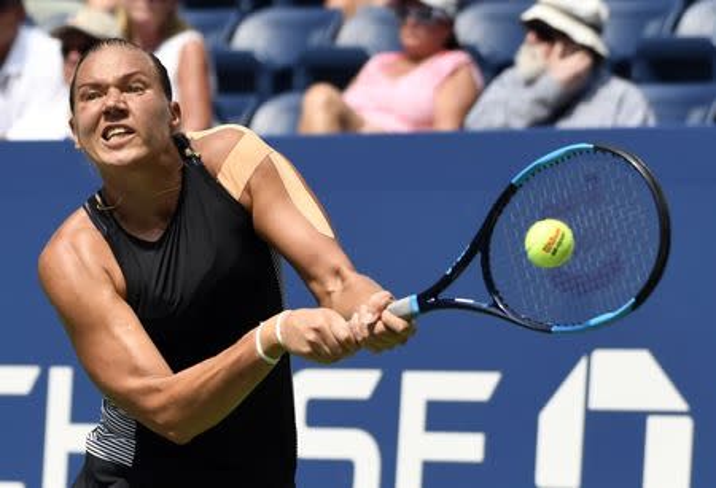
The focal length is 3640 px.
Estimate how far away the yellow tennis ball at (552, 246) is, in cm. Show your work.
Opposite edges: (524, 243), (575, 243)
Physical size ≈ 10.2 cm
Size in pixels = 575 - 524 = 51 px
Distance = focal length × physical size / size in pixels = 3640 × 10.2 / 51 = 728.0 cm
